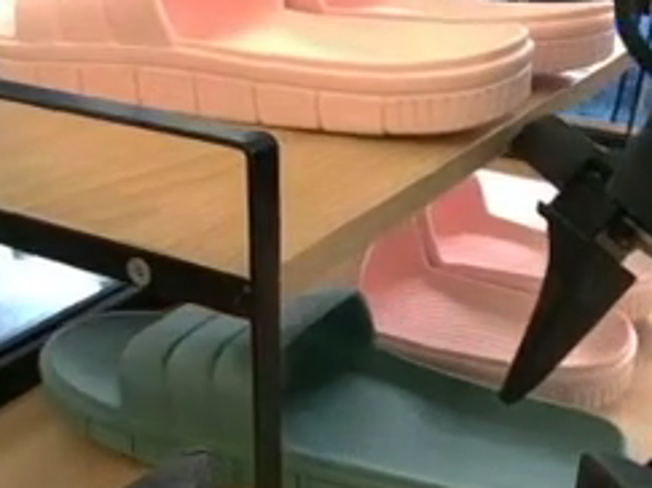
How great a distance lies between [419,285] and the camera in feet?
1.609

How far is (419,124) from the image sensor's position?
0.279m

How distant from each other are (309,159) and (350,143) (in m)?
0.022

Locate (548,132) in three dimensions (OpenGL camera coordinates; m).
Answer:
(0.083, 0.041, -0.331)

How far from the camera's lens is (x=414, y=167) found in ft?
0.870

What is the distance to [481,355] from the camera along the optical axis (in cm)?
41.0

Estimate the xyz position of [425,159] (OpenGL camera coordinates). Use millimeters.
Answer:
(30, 25, -271)

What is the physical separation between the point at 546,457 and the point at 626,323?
0.393ft

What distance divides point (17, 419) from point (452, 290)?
0.237m

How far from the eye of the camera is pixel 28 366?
420mm

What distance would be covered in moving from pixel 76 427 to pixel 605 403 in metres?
0.245

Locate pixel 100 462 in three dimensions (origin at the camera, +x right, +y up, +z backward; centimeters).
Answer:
(-9.7, -9.4, -36.4)

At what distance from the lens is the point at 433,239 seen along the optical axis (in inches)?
20.57

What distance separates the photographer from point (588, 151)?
327mm

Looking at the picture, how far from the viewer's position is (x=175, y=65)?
0.996 feet

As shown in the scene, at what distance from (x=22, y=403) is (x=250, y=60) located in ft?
0.692

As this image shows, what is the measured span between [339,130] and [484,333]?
18.9cm

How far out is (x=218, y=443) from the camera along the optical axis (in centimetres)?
32.9
